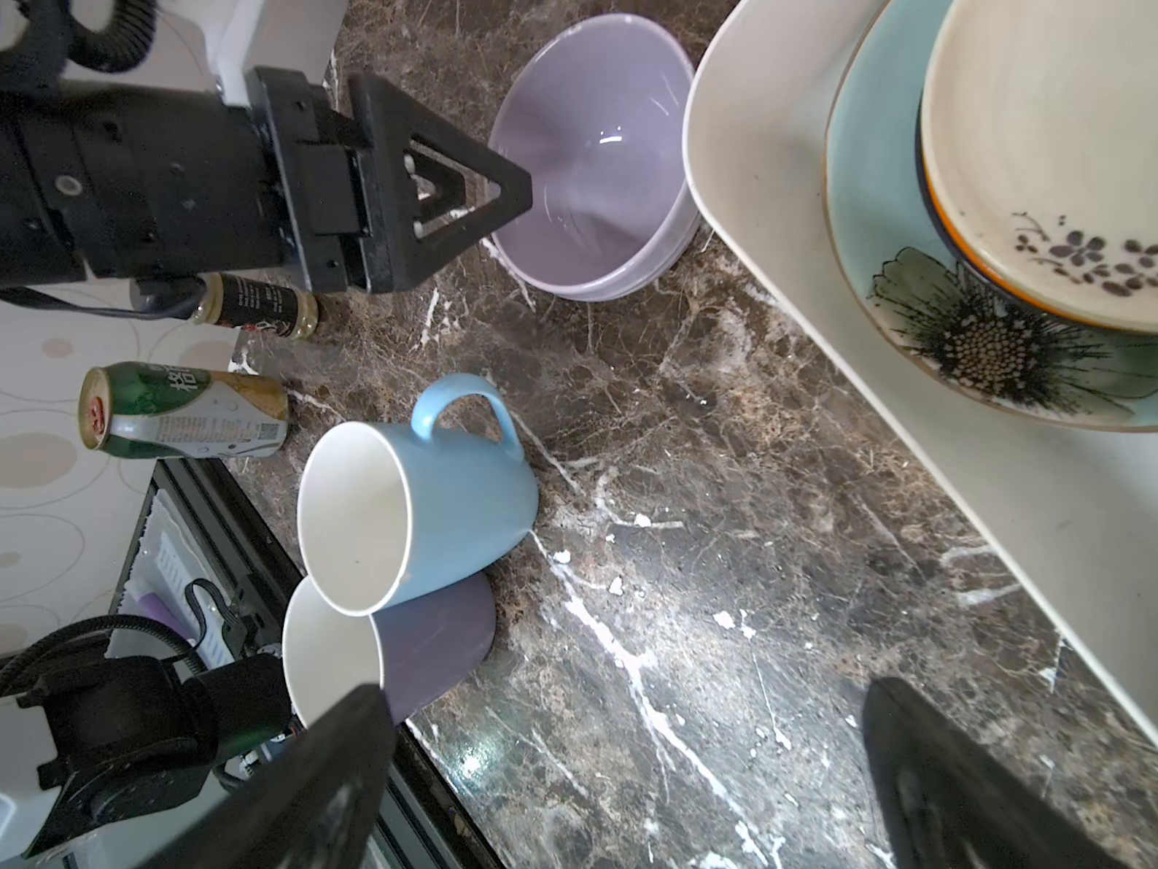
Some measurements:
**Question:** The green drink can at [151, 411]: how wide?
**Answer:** ~6.1 centimetres

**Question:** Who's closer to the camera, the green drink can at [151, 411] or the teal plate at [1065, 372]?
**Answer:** The teal plate

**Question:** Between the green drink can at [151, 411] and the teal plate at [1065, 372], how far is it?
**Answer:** ~51.5 centimetres

